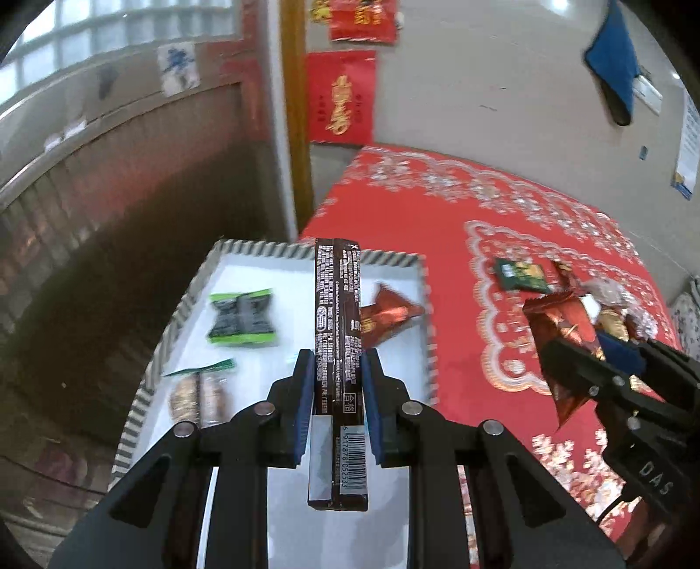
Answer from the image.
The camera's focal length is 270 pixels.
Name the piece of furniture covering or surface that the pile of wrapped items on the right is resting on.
a red patterned cloth
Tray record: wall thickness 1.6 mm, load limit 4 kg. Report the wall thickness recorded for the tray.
1.6 mm
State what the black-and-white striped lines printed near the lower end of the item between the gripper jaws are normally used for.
scanning to identify the product
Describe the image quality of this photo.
The photo is evenly lit but somewhat soft, with fine details smeared.
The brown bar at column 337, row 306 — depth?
13.6 cm.
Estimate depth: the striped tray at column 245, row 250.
28.8 cm.
